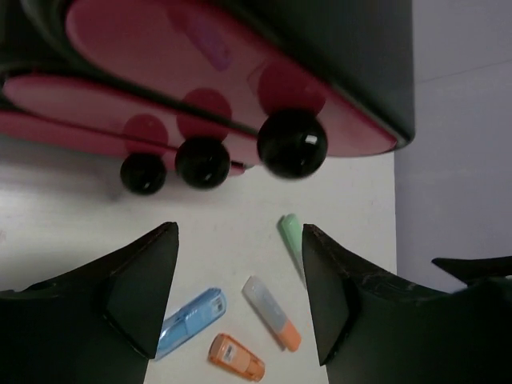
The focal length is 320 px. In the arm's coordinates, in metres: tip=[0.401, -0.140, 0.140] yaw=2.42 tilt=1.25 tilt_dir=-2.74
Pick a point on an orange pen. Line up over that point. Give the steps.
Orange pen: at (228, 354)
Spot straight below the gripper: (107, 233)
Offset right in the picture ≈ 0.118 m
Offset up in the picture ≈ -0.112 m
Picture right, in the arm's axes = (cos(yaw), sin(yaw)) = (cos(2.42), sin(2.42)) = (-0.751, 0.661)
Picture up, in the arm's axes = (-sin(yaw), cos(yaw)) = (-0.661, -0.751)
Move = offset right × picture right + offset up × picture up = 0.118 × (-0.751, 0.661) + (-0.112) × (-0.661, -0.751) = (-0.015, 0.162) m
New position = tip + move = (0.401, -0.140) + (-0.015, 0.162) = (0.386, 0.022) m
Distance to move = √((-0.015)² + 0.162²) = 0.163 m
Lined up before the move (within 0.02 m)? 0.163 ≥ 0.02, so no
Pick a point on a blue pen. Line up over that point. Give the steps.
Blue pen: at (206, 308)
Spot straight below the gripper: (107, 233)
Offset right in the picture ≈ 0.087 m
Offset up in the picture ≈ -0.064 m
Picture right, in the arm's axes = (cos(yaw), sin(yaw)) = (cos(2.42), sin(2.42)) = (-0.751, 0.661)
Picture up, in the arm's axes = (-sin(yaw), cos(yaw)) = (-0.661, -0.751)
Move = offset right × picture right + offset up × picture up = 0.087 × (-0.751, 0.661) + (-0.064) × (-0.661, -0.751) = (-0.023, 0.106) m
New position = tip + move = (0.401, -0.140) + (-0.023, 0.106) = (0.378, -0.034) m
Distance to move = √((-0.023)² + 0.106²) = 0.108 m
Lined up before the move (within 0.02 m)? 0.108 ≥ 0.02, so no
